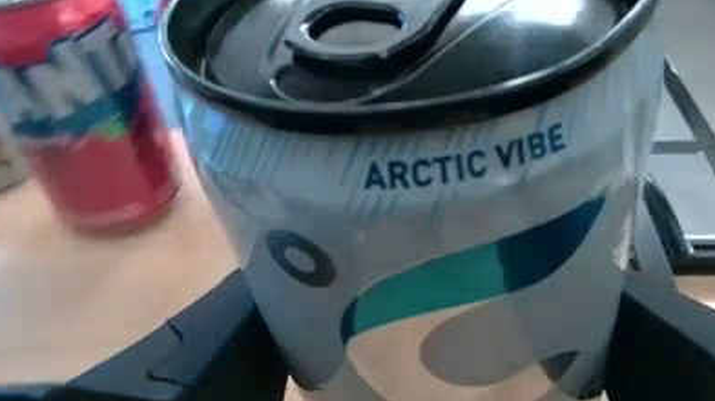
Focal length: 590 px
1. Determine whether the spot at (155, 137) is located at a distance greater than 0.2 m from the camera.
Yep.
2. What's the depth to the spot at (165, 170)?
Around 0.310 m.
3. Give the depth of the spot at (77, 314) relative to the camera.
Around 0.271 m.
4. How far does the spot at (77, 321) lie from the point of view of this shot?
Around 0.267 m.
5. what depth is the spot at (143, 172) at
Around 0.295 m.
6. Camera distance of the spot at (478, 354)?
Around 0.070 m.
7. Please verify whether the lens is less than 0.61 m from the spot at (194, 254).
Yep.
